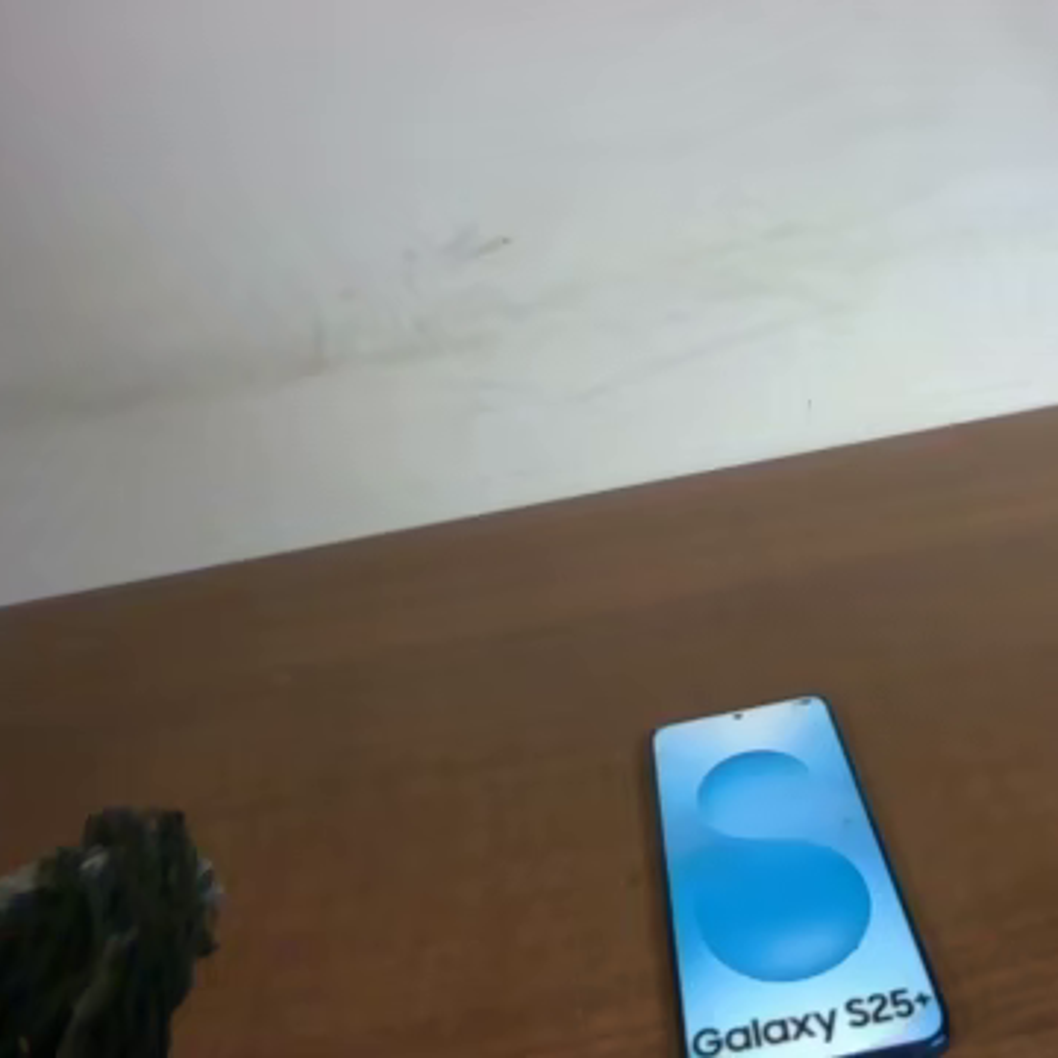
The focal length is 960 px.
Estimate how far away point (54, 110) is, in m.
0.52
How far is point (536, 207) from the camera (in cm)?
55.7
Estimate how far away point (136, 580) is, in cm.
64.4
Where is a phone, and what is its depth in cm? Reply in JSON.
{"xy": [800, 959], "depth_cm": 28.6}
